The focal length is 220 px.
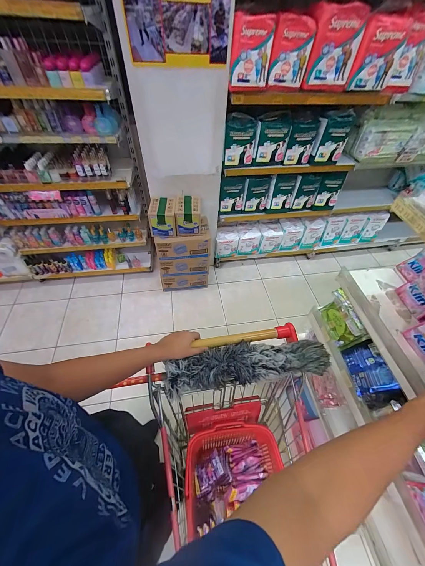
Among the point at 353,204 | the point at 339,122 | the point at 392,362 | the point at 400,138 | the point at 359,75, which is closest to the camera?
the point at 392,362

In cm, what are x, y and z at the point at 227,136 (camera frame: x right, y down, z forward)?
(8.4, -83.3, 125.0)

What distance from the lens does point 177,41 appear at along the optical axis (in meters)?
0.98

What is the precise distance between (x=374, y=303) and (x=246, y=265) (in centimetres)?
153.5

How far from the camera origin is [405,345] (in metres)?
0.55

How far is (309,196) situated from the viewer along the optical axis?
168.3cm

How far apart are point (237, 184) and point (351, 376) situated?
1314mm

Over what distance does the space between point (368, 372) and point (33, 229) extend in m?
2.26

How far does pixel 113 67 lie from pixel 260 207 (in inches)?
48.99

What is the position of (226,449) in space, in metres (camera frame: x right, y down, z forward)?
(0.049, 0.593, 0.787)

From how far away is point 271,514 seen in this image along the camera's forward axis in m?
0.27

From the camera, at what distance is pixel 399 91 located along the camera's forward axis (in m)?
1.22

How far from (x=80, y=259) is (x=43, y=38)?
4.472 feet

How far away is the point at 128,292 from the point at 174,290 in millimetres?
402

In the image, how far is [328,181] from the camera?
161.3 cm

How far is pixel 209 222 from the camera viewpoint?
1.72 m

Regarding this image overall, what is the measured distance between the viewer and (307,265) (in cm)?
220.7

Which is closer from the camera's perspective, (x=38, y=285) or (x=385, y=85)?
(x=385, y=85)

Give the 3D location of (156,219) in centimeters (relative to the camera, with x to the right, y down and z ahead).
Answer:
(-35.3, -40.5, 140.3)

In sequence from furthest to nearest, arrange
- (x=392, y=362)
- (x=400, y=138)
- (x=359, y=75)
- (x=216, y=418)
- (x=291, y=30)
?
(x=400, y=138), (x=359, y=75), (x=291, y=30), (x=216, y=418), (x=392, y=362)

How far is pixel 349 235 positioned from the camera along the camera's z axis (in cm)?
215.2

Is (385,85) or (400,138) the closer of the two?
(385,85)

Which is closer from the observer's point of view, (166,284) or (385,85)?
(385,85)
